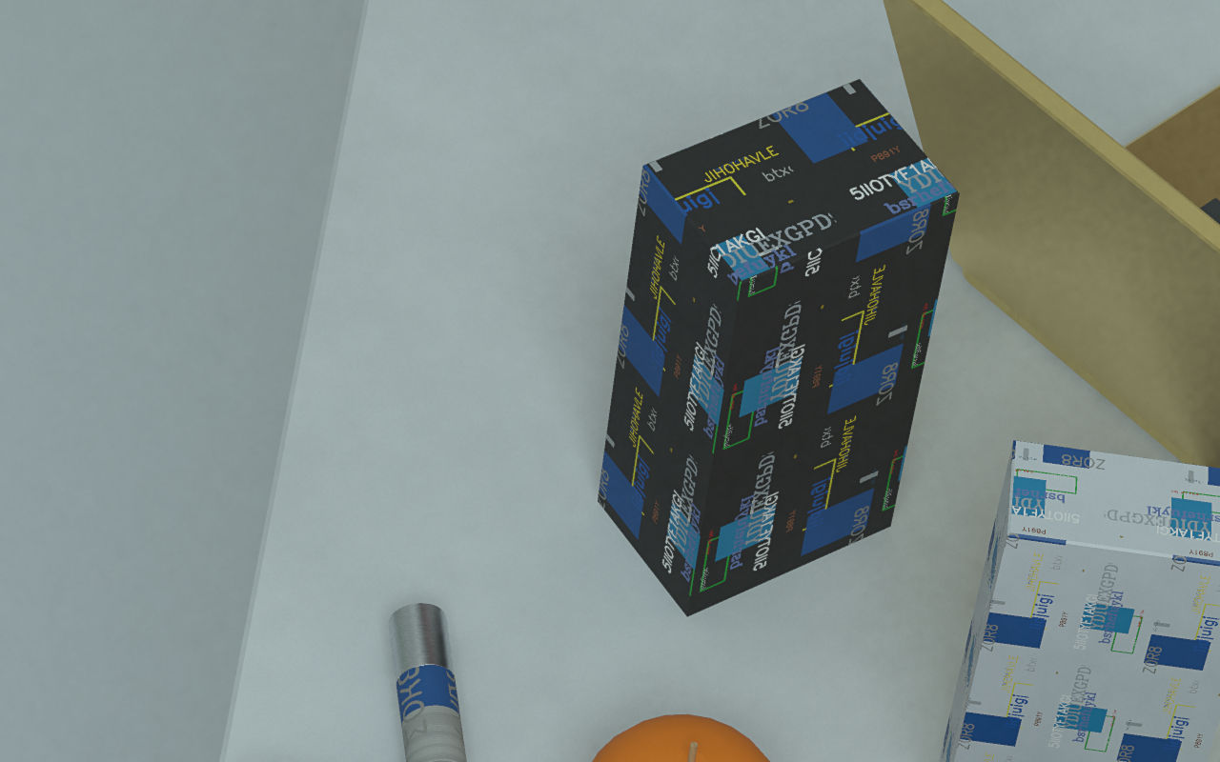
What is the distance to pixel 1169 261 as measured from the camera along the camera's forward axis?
169.6 cm

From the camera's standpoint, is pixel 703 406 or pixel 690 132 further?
pixel 690 132

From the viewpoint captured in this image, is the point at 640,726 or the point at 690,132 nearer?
the point at 640,726

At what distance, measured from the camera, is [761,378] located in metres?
1.704

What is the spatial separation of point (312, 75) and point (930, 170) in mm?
1147

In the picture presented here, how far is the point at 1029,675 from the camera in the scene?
64.85 inches

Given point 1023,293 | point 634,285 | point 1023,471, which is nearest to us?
point 1023,471

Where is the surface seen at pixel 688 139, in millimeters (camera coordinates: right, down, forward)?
(31, -95, 1949)

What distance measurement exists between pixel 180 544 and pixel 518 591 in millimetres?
804

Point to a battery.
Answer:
(426, 685)

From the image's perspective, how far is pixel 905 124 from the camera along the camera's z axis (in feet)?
6.447

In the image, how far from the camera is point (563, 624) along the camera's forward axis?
5.856 ft

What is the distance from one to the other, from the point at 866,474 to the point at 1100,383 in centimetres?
12.9

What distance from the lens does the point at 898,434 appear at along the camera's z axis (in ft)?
5.850

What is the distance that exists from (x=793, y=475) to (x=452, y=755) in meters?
0.161

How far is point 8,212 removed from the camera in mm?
2715

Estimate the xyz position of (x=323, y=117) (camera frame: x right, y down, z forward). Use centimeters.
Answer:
(-16.1, -14.9, 278.3)

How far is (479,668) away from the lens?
1.768m
